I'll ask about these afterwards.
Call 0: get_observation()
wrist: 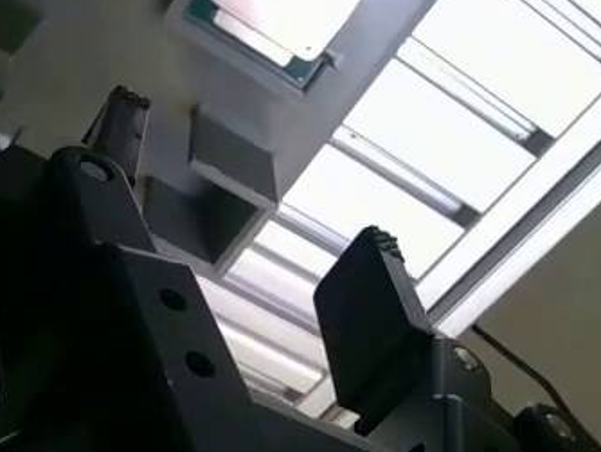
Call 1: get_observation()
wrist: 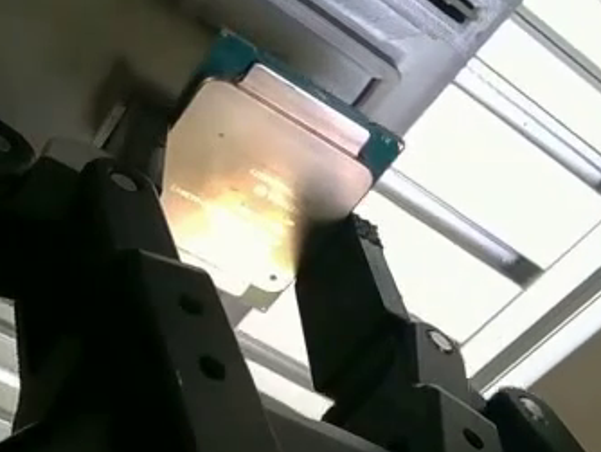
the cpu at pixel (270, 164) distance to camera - 0.142 meters
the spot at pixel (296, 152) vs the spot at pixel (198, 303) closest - the spot at pixel (198, 303)
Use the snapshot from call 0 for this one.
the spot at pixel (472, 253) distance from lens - 0.305 meters
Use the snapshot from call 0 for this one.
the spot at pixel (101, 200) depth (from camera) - 0.098 meters
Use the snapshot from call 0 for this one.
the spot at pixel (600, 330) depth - 1.462 meters
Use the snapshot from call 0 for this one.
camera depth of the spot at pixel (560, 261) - 1.361 meters
